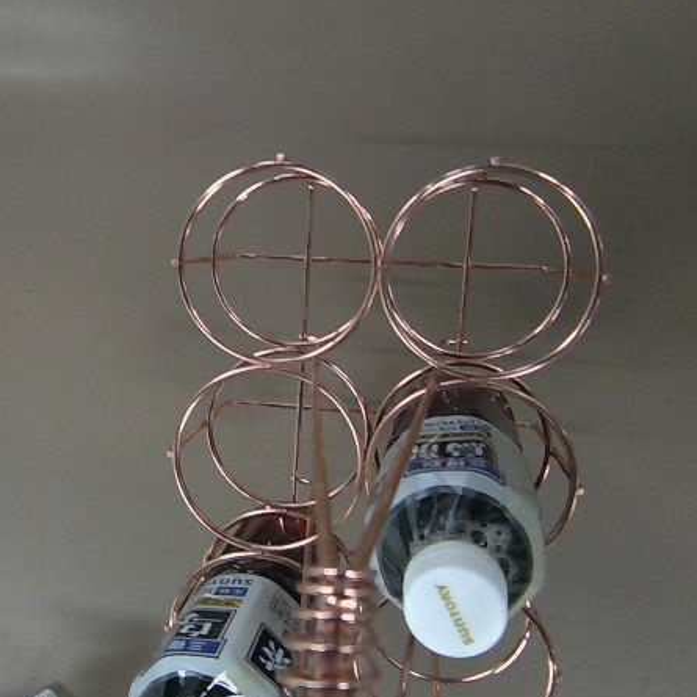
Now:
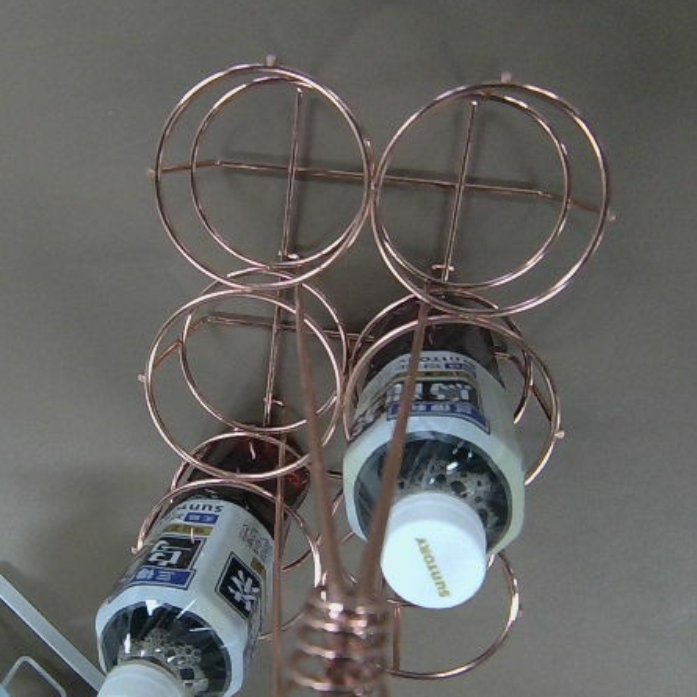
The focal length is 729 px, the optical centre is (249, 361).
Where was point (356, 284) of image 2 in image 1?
hidden
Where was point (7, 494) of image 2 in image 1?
[67, 630]
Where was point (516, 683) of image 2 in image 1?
out of view
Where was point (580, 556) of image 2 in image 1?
out of view
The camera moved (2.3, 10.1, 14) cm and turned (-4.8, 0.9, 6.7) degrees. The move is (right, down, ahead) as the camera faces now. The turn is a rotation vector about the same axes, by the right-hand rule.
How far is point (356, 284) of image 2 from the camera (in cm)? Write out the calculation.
Same point in image 1: hidden, so can't triangulate
Depth by eye ≈ 40.3 cm
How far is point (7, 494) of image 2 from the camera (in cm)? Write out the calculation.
Same point in image 1: (67, 630)
Lens distortion: small
Corrected for the turn = (67, 630) rotated by (4.8, -0.9, -6.7) degrees = (88, 583)
Disparity in y = 583 - 494 = 89 px
Pixels from centre = 583 - 361 = 222 px
Depth = (focal length · move down - pixels from centre · move ahead) / disparity = (729 · 10.1 - 222 · 14) / 89 = (7362.9 - 3108) / 89 = 4254.9 / 89 = 47.8 cm
